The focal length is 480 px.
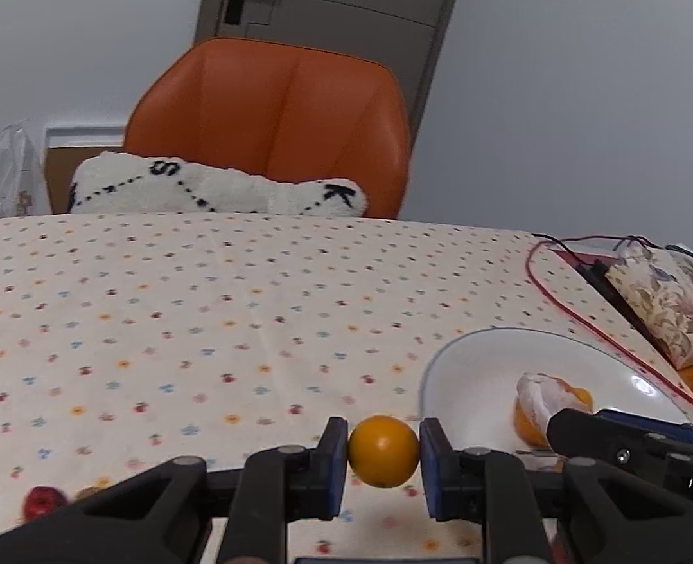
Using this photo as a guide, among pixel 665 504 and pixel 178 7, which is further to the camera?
pixel 178 7

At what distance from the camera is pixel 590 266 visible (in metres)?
0.553

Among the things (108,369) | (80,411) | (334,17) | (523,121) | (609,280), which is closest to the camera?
(80,411)

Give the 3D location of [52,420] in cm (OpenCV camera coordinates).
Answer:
(-16.2, 7.1, 21.7)

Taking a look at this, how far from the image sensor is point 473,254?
513mm

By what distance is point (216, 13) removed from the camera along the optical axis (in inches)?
53.25

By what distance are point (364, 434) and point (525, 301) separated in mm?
344

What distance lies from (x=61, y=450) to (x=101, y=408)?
36 mm

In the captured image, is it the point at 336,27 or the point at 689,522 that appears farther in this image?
the point at 336,27

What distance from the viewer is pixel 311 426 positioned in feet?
0.851

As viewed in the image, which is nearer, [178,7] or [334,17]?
[178,7]

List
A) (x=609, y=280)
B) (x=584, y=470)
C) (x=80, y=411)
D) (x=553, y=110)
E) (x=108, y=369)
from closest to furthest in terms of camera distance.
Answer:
(x=584, y=470) < (x=80, y=411) < (x=108, y=369) < (x=609, y=280) < (x=553, y=110)

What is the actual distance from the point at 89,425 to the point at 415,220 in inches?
66.32

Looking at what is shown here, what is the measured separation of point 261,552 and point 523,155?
1375mm

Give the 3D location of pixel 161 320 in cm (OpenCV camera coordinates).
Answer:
(-12.8, 2.5, 31.3)

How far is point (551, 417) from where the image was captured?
172 mm

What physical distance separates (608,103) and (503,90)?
419mm

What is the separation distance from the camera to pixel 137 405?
0.243m

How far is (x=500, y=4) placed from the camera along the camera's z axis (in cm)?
132.8

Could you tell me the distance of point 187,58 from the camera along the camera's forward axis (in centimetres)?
73.8

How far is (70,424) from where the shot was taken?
21.9 centimetres

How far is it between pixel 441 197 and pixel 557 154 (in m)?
0.554

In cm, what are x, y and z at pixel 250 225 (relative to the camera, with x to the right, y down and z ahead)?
(-9.5, -5.6, 46.5)
